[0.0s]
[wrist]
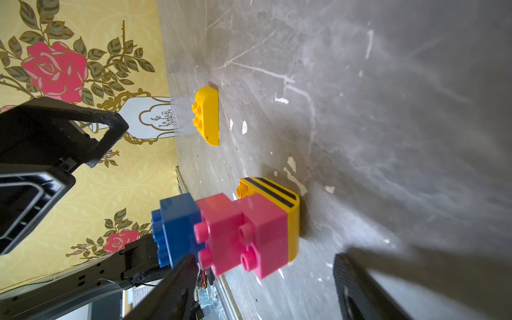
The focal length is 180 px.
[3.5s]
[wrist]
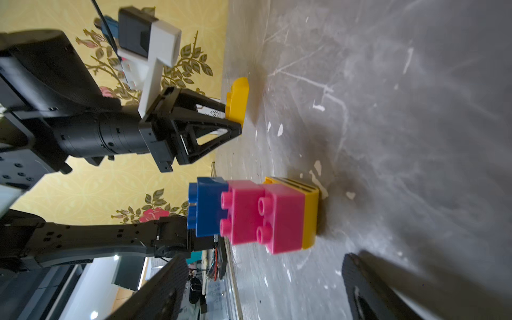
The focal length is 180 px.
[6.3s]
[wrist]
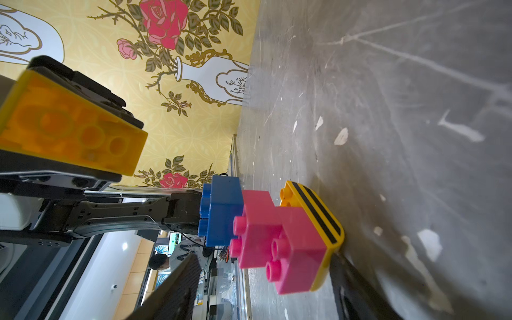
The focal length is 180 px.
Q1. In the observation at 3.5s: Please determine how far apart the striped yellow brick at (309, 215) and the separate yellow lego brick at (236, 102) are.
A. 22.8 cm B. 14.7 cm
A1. B. 14.7 cm

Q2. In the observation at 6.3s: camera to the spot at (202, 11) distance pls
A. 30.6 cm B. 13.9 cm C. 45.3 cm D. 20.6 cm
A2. C. 45.3 cm

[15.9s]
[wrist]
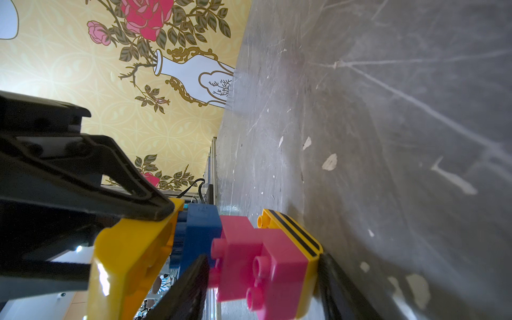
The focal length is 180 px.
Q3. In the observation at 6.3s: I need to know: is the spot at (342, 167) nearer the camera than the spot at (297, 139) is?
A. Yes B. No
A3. A. Yes

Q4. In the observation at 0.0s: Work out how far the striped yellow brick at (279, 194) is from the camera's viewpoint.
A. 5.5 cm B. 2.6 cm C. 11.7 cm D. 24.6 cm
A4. C. 11.7 cm

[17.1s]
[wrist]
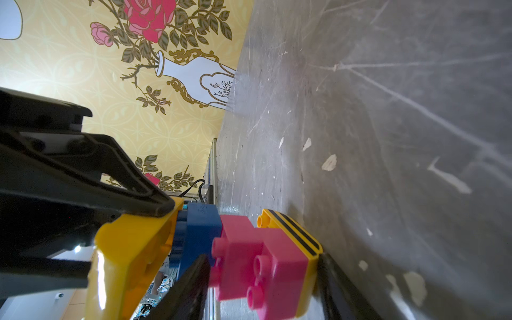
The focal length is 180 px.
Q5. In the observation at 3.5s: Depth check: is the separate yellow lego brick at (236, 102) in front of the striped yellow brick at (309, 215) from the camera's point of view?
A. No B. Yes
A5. A. No

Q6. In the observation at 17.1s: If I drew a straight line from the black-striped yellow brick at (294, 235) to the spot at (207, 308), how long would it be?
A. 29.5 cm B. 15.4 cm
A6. A. 29.5 cm

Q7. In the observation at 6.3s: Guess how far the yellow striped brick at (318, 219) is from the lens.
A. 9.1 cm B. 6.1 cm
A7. A. 9.1 cm

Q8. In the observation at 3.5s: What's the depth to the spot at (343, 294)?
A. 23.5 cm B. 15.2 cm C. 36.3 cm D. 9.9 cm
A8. D. 9.9 cm

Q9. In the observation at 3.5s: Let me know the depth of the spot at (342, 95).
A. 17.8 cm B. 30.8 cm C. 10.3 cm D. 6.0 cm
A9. C. 10.3 cm

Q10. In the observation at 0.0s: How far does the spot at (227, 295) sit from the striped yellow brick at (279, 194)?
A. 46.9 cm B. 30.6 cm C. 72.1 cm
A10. B. 30.6 cm

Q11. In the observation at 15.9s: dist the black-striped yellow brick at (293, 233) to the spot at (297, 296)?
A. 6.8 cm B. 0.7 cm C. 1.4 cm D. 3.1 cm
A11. D. 3.1 cm

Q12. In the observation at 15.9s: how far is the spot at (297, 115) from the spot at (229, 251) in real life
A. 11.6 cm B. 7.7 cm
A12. A. 11.6 cm

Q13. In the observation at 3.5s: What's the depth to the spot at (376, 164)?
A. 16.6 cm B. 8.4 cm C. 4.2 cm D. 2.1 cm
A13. B. 8.4 cm

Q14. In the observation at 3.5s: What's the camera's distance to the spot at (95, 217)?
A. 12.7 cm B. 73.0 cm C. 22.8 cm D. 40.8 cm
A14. B. 73.0 cm

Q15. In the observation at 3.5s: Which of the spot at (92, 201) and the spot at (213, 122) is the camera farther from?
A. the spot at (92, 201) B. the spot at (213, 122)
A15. A. the spot at (92, 201)

